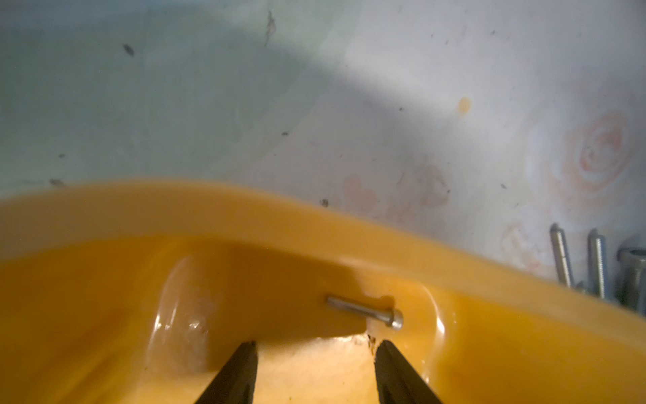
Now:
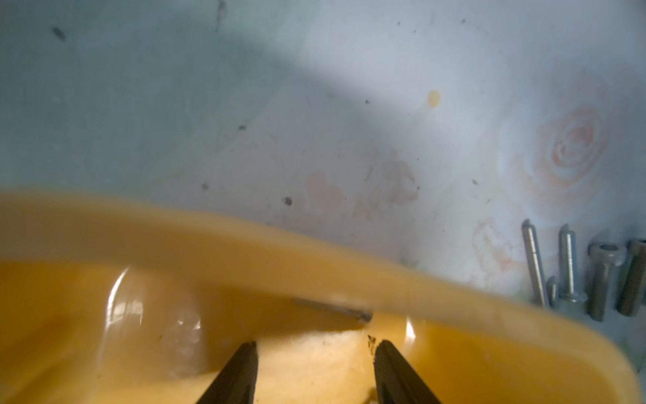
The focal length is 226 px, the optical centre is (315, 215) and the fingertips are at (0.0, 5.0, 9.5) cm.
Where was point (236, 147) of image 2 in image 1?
[279, 152]
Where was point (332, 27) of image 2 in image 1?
[371, 40]
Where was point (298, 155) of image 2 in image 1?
[336, 159]
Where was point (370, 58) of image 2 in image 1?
[405, 68]
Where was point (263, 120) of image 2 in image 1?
[305, 126]
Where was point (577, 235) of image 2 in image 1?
[607, 240]
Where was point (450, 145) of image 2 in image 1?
[479, 150]
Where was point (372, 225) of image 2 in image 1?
[404, 226]
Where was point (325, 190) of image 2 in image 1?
[359, 192]
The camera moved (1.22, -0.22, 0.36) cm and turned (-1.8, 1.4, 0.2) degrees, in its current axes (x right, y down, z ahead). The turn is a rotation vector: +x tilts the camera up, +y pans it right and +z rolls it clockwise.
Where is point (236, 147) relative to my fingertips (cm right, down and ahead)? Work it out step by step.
Match in image 1: (279, 152)
Lens distortion: small
With the camera's turn undone = (279, 152) rotated by (1.8, -1.4, -0.2) degrees = (273, 144)
Shift in x = 273 − 236 = 37 px
Pixels from centre = 273 − 315 = -42 px
Depth = (focal length × move right − pixels from centre × move ahead) ÷ shift = (226 × 1.22 − (-42) × 0.36) ÷ 37 = (275.72 − (-15.12)) ÷ 37 = 290.84 ÷ 37 = 7.9 cm
Right of the camera ≈ -2.8 cm
Down from the camera ≈ -2.2 cm
From the fingertips = (right, down, depth) − fingertips = (-2.8, -2.2, 7.9) − (0.0, 5.0, 9.5) = (-2.8, -7.2, -1.6) cm
Between the fingers? no
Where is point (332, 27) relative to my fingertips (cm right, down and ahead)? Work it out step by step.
Match in image 1: (371, 40)
Lens distortion: small
With the camera's turn undone = (371, 40) rotated by (1.8, -1.4, -0.2) degrees = (366, 29)
Shift in x = 366 − 332 = 34 px
Pixels from centre = 366 − 315 = 51 px
Depth = (focal length × move right − pixels from centre × move ahead) ÷ shift = (226 × 1.22 − 51 × 0.36) ÷ 34 = (275.72 − 18.36) ÷ 34 = 257.36 ÷ 34 = 7.6 cm
Right of the camera ≈ 0.6 cm
Down from the camera ≈ -5.9 cm
From the fingertips = (right, down, depth) − fingertips = (0.6, -5.9, 7.6) − (0.0, 5.0, 9.5) = (0.6, -10.9, -1.9) cm
Between the fingers? no
